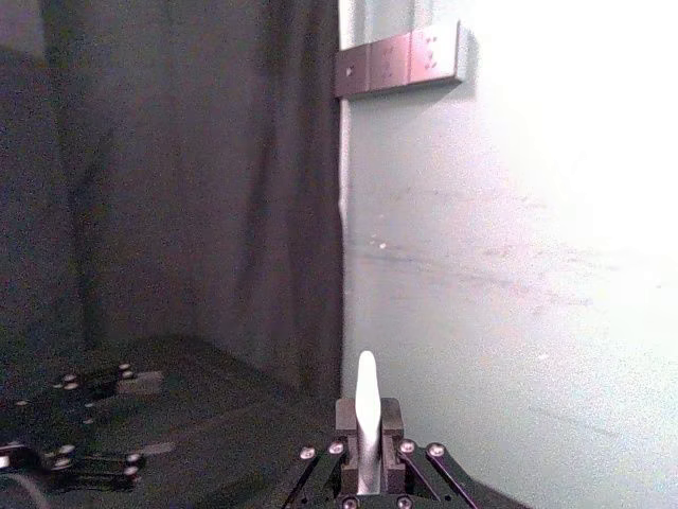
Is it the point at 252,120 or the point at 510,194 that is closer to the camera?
the point at 510,194

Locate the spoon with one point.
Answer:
[367,398]

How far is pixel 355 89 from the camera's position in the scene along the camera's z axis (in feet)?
2.656

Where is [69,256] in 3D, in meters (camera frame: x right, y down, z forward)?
(-0.448, 0.001, 0.689)

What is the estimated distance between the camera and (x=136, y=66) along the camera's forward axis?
691mm

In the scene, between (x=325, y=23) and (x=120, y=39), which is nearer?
(x=120, y=39)

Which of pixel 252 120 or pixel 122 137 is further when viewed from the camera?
pixel 252 120

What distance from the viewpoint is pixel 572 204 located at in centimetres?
61.2

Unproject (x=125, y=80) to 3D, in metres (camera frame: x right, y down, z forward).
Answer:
(-0.353, -0.291, 0.686)

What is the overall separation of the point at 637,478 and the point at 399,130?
0.670 meters

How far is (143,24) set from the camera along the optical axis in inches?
26.96

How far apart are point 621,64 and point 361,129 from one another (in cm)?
44.9

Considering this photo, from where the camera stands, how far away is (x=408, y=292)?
0.823m

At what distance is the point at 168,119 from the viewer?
0.735 metres

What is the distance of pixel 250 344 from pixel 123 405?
35.0 centimetres

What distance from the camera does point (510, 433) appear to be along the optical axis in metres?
0.711

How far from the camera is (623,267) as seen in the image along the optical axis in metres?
0.579

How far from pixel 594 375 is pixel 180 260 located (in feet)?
2.401
